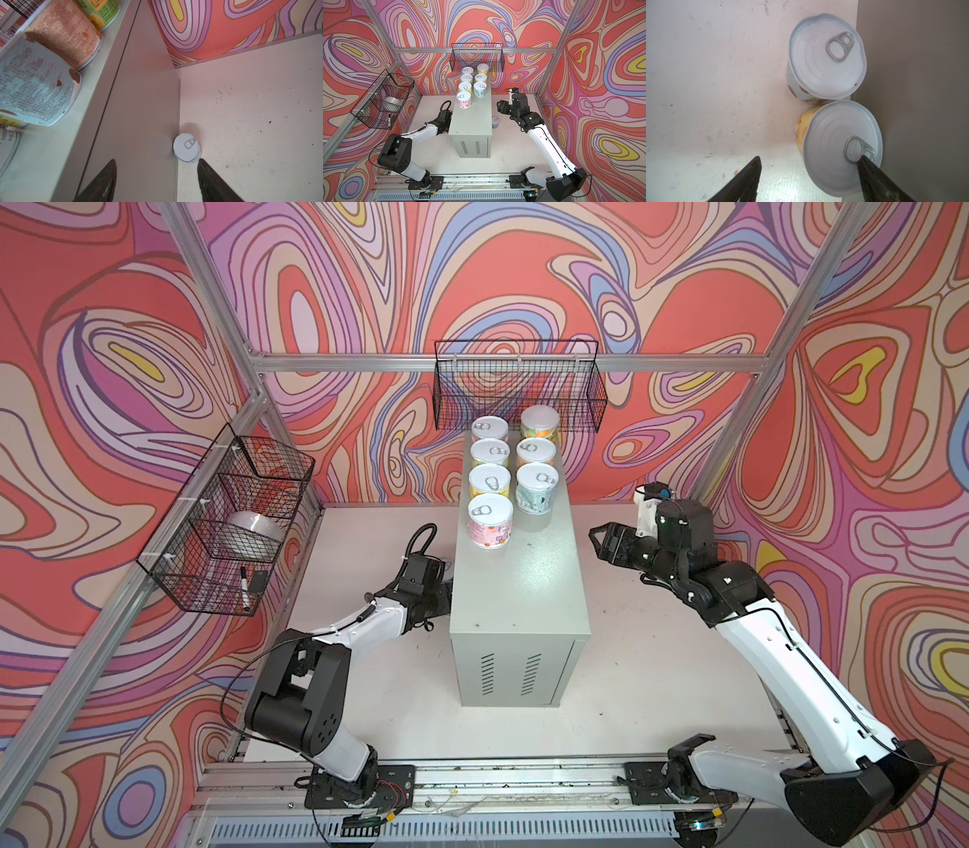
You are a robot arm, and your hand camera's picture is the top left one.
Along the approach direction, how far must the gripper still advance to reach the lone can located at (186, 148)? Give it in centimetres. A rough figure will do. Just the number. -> 17
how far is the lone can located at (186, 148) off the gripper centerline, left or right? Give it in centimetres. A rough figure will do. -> 10 right
